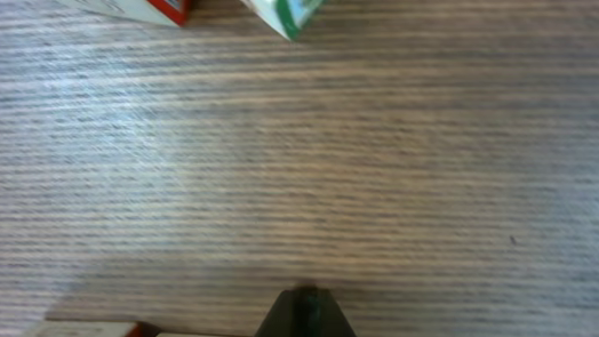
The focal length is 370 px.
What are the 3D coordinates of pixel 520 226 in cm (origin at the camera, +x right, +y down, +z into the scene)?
(5.6, 1.5, 9.2)

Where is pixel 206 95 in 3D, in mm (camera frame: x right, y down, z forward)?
(-24, -19, 97)

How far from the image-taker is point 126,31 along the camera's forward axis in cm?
9.8

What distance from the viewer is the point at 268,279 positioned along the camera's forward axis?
9.9 centimetres

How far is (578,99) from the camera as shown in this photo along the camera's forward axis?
0.088 m

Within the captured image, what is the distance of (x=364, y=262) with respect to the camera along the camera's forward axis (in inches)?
3.80

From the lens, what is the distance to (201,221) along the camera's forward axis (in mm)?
100

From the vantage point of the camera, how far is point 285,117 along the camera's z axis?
0.096 meters

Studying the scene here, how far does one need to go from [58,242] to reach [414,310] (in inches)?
3.94

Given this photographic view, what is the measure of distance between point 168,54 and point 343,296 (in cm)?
7.8

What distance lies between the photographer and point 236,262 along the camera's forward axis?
10.0cm

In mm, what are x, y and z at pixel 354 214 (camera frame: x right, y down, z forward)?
(14, 12, 96)

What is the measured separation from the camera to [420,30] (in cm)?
9.1

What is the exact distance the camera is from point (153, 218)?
0.101 m

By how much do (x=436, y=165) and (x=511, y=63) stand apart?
30mm

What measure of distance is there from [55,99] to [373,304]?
0.334 ft

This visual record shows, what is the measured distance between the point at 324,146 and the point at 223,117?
2.7cm

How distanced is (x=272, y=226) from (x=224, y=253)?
0.015 m
